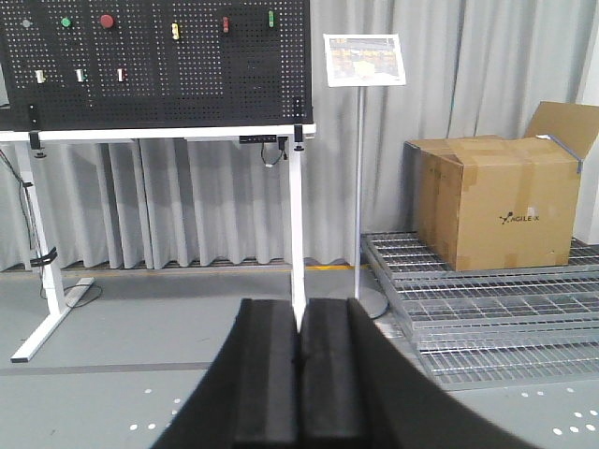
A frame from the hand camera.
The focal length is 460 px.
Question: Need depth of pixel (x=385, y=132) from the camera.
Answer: 239.5 cm

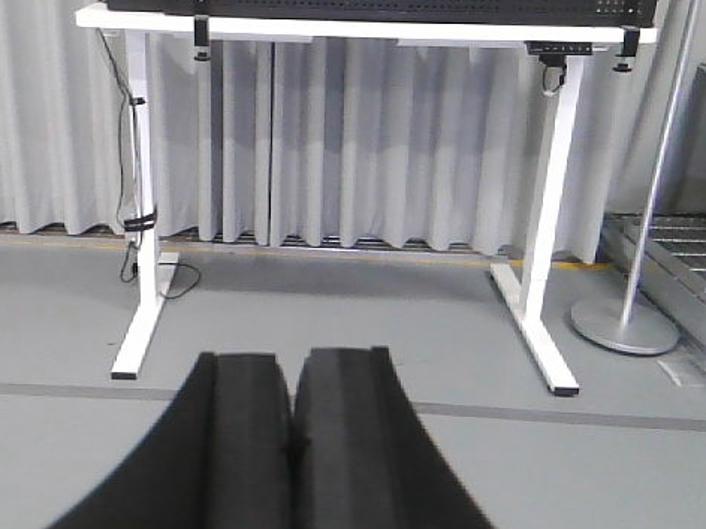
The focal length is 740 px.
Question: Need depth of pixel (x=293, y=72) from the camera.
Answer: 216.5 cm

